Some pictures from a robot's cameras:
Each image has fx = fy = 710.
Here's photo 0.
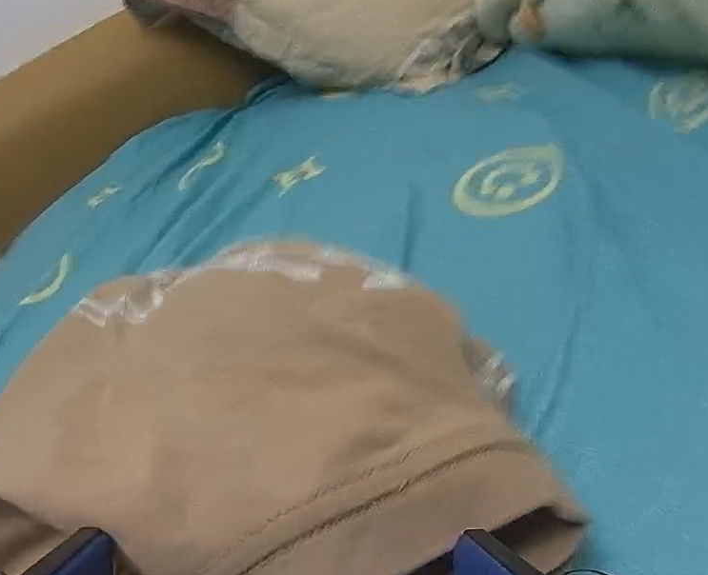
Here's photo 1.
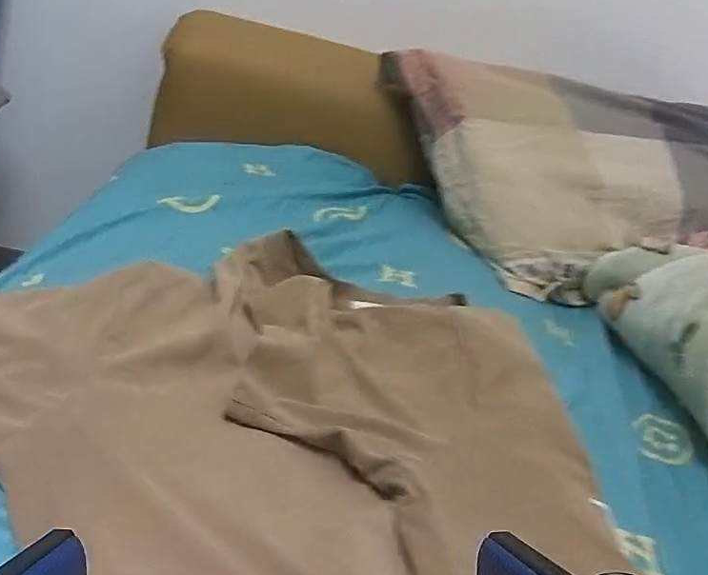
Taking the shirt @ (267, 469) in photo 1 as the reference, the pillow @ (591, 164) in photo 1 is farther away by 55.9 cm.
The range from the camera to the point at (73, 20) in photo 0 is 85.2 cm.
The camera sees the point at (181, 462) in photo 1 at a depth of 35.3 cm.
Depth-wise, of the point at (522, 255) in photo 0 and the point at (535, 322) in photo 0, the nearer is the point at (535, 322) in photo 0.
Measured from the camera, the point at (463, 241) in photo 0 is 38.7 cm away.
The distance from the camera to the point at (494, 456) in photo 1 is 43.6 cm.
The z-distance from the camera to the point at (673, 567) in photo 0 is 18.5 cm.
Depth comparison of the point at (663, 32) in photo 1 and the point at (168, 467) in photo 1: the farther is the point at (663, 32) in photo 1.
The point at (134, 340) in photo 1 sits 43.3 cm from the camera.
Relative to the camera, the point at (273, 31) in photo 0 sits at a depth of 67.0 cm.
